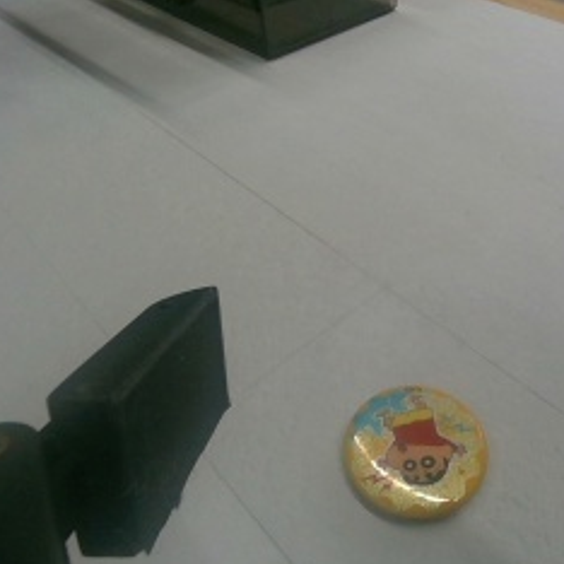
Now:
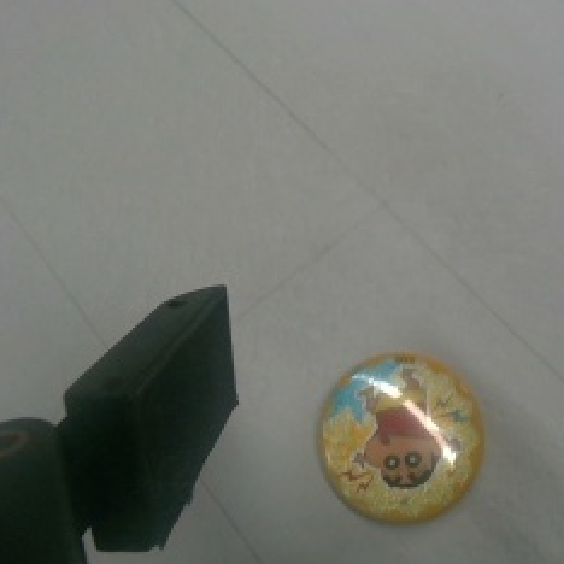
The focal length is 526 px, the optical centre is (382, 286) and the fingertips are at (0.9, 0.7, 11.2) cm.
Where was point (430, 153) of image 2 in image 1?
[418, 251]
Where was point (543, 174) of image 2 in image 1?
[506, 261]
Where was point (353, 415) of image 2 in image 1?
[372, 431]
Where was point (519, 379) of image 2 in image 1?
[510, 403]
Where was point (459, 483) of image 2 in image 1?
[470, 478]
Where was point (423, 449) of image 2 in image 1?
[435, 453]
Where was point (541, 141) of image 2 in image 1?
[501, 240]
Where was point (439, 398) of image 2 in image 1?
[445, 415]
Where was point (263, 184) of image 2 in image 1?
[288, 277]
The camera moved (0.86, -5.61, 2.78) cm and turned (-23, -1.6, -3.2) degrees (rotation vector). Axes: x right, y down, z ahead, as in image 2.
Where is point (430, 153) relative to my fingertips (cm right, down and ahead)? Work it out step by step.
Same point in image 1: (418, 251)
Lens distortion: small
With the camera's turn undone = (418, 251) rotated by (23, 1.6, 3.2) degrees = (447, 23)
Parallax in y = 23 − 153 = -130 px
Pixels from centre = 23 − 286 = -263 px
Depth = (focal length × move down − pixels from centre × move ahead) / parallax = (526 × (-5.61) − (-263) × 2.78) / (-130) = (-2950.86 − (-731.14)) / (-130) = -2219.72 / (-130) = 17.1 cm
Right of the camera = (x − centre x) × depth / focal length = (430 − 382) × 17.1 / 526 = 1.6 cm
Down from the camera = (y − centre y) × depth / focal length = (153 − 286) × 17.1 / 526 = -4.3 cm
Offset = (right, down, depth) − fingertips = (1.6, -4.3, 17.1) − (0.9, 0.7, 11.2) = (0.7, -5.0, 5.9) cm
Between the fingers? no
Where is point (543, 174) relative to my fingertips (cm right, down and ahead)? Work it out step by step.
Same point in image 1: (506, 261)
Lens distortion: small
With the camera's turn undone = (506, 261) rotated by (23, 1.6, 3.2) degrees = (544, 40)
Parallax in y = 40 − 174 = -134 px
Pixels from centre = 40 − 286 = -246 px
Depth = (focal length × move down − pixels from centre × move ahead) / parallax = (526 × (-5.61) − (-246) × 2.78) / (-134) = (-2950.86 − (-683.88)) / (-134) = -2266.98 / (-134) = 16.9 cm
Right of the camera = (x − centre x) × depth / focal length = (543 − 382) × 16.9 / 526 = 5.2 cm
Down from the camera = (y − centre y) × depth / focal length = (174 − 286) × 16.9 / 526 = -3.6 cm
Offset = (right, down, depth) − fingertips = (5.2, -3.6, 16.9) − (0.9, 0.7, 11.2) = (4.3, -4.3, 5.7) cm
Between the fingers? no
